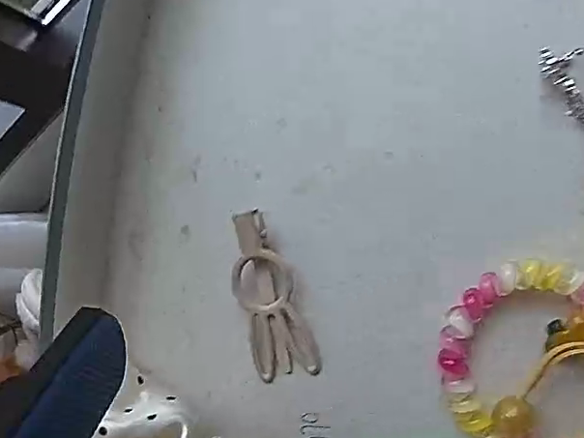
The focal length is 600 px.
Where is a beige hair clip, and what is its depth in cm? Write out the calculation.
Location: (262, 278)
Edges: (242, 213), (291, 371)
Span in pixels = sqrt((291 - 242)^2 + (371 - 213)^2) = 165 px
Real span: about 5.5 cm
Distance = focal length * real span / span in pixels = 600 * 5.5 / 165 = 20.0 cm
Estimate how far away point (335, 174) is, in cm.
19.3
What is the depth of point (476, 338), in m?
0.176
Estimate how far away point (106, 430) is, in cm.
14.1
